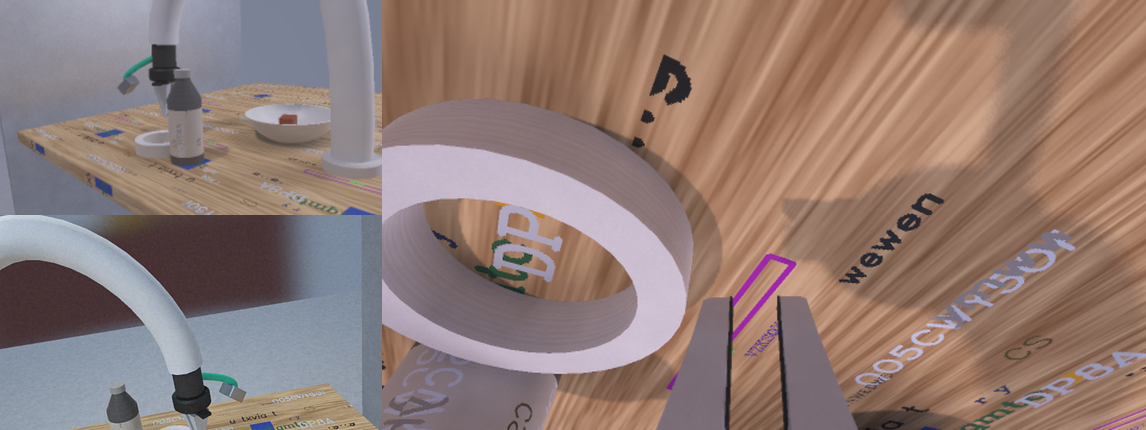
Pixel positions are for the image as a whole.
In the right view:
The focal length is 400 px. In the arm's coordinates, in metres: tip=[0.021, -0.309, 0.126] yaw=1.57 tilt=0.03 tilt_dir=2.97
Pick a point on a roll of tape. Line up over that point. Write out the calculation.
Roll of tape: at (546, 182)
Where the gripper would land: (752, 183)
Gap right in the image ≈ -0.052 m
Gap up in the image ≈ 0.019 m
Image right, in the arm's axes = (cos(yaw), sin(yaw)) = (cos(1.57), sin(1.57)) = (0.001, 1.000)
Image up, in the arm's axes = (-sin(yaw), cos(yaw)) = (-1.000, 0.001)
Move = gap right * image right + gap up * image up = -0.052 * (0.001, 1.000) + 0.019 * (-1.000, 0.001) = (-0.019, -0.052) m
Target = tip + move = (0.021, -0.309) + (-0.019, -0.052) = (0.002, -0.361) m
Length of the move = sqrt((-0.019)^2 + (-0.052)^2) = 0.055 m
Already lined up (within 0.02 m)? 0.055 >= 0.02, so no
